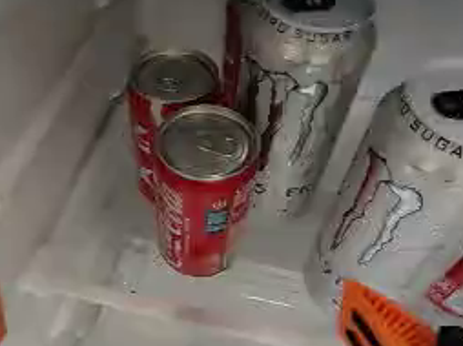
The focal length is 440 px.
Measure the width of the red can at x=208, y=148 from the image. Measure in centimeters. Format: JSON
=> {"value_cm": 4.8}
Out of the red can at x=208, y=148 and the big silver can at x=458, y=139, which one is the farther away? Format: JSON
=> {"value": "red can"}
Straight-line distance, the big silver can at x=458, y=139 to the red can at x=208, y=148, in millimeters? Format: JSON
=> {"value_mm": 109}
